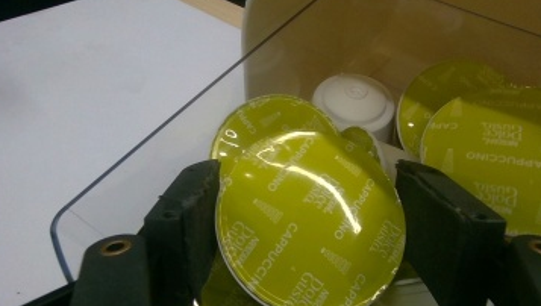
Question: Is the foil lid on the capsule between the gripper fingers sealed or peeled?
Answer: Sealed

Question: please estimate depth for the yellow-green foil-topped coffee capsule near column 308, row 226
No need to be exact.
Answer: Somewhere near 8 cm.

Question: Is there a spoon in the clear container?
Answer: No, none is visible.

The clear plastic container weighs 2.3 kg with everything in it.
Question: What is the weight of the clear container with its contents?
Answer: 2.3 kg

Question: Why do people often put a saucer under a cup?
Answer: A saucer catches drips and gives you a place to rest a spoon.

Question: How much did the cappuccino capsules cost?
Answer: Can't tell from the photo.

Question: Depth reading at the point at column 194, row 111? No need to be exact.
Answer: About 34 cm.

